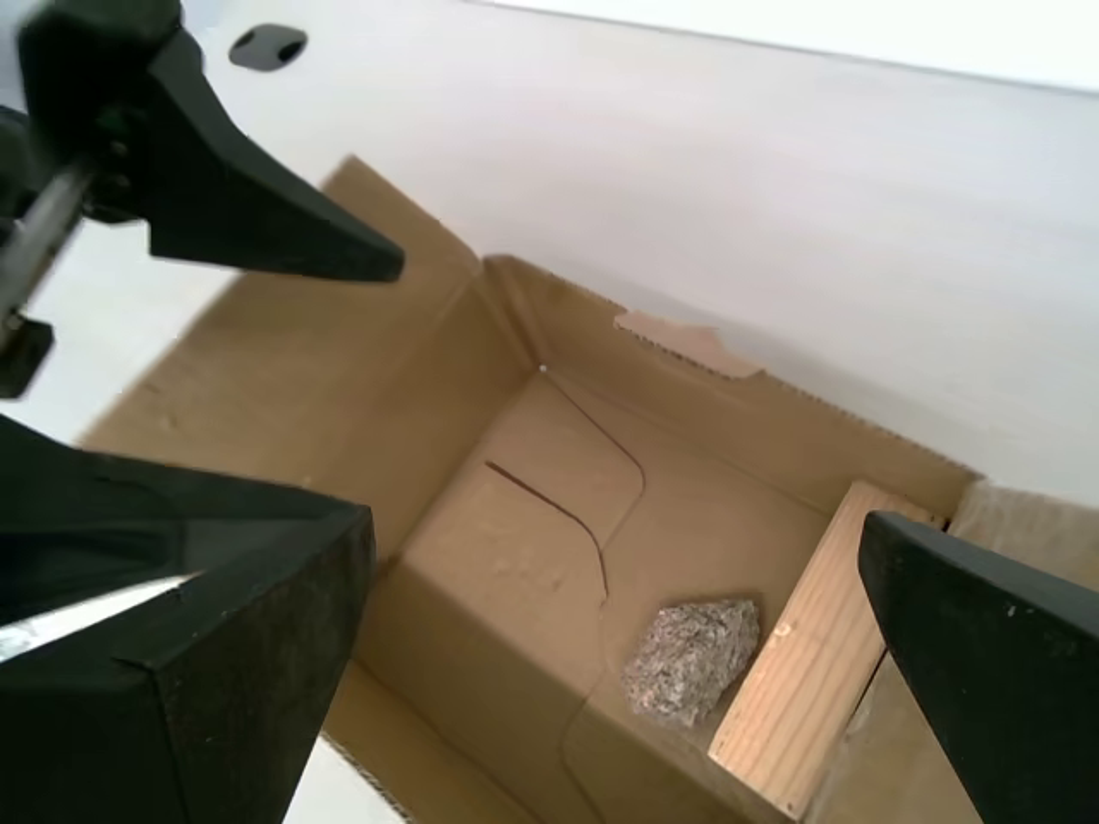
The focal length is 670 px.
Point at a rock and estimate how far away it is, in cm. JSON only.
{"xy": [696, 648], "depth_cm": 29.0}
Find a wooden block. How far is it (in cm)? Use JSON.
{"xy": [783, 725], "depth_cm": 24.0}
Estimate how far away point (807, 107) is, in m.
0.455
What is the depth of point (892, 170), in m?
0.415
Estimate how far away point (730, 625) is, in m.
0.298
